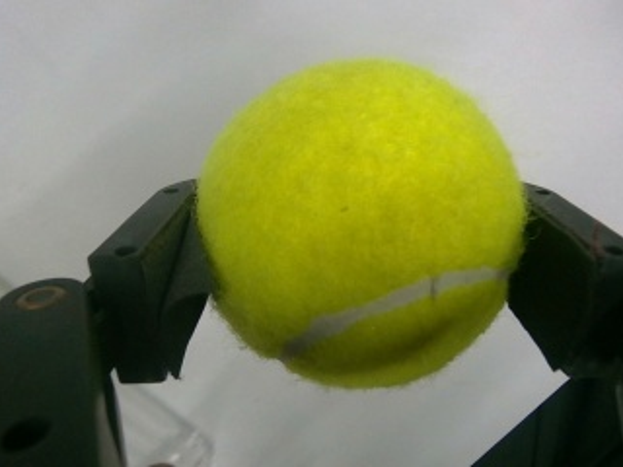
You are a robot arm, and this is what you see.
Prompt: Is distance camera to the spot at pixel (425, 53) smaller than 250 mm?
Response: yes

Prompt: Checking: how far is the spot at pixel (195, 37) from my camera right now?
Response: 180 mm

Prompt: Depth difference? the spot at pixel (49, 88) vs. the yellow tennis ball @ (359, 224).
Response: 117 mm

